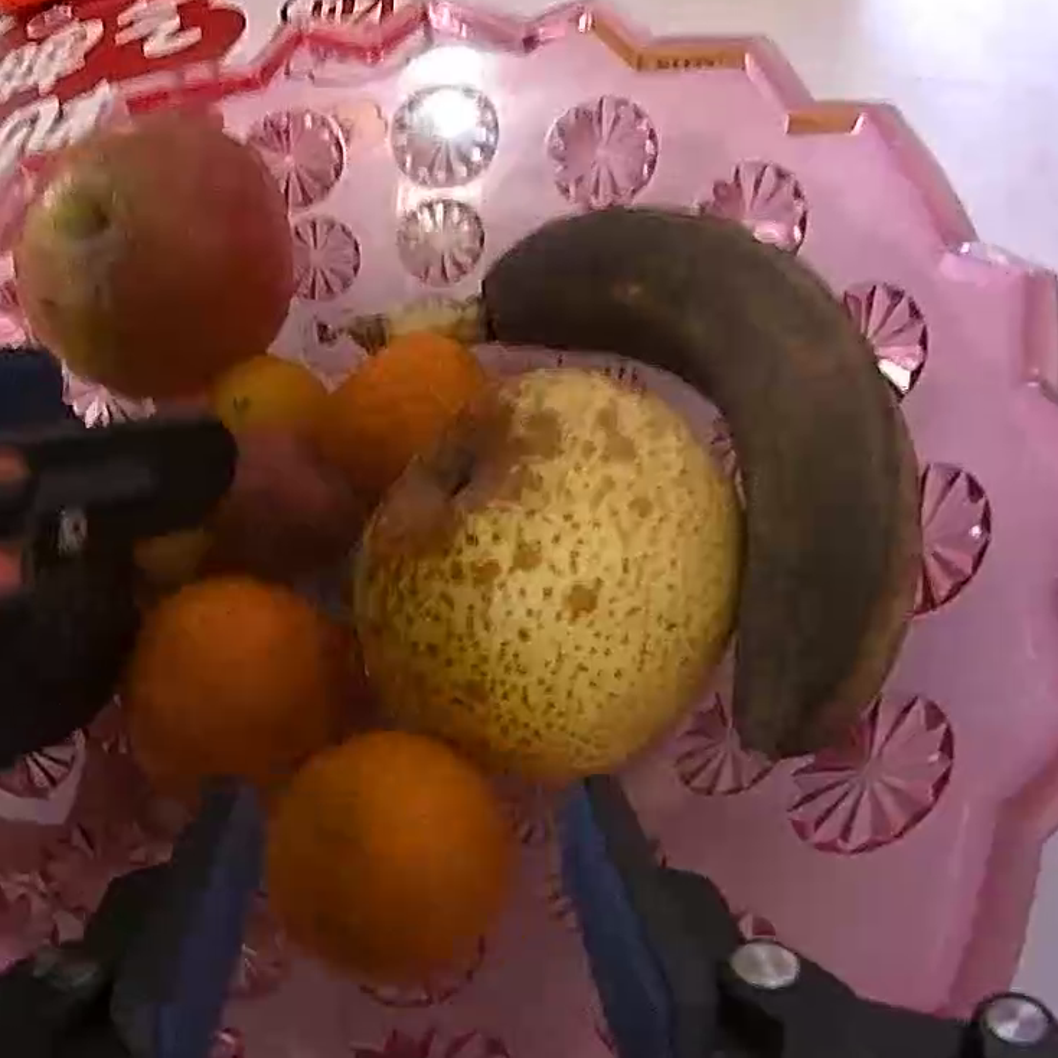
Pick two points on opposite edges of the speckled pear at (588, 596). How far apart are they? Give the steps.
Real size ≈ 6.1 cm
Edge pixels: (401, 480), (711, 672)
Size in the image = sqrt((711 - 401)^2 + (672 - 480)^2) = 365 px
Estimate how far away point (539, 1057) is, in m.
0.111
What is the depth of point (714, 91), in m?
0.173
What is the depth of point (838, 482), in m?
0.123
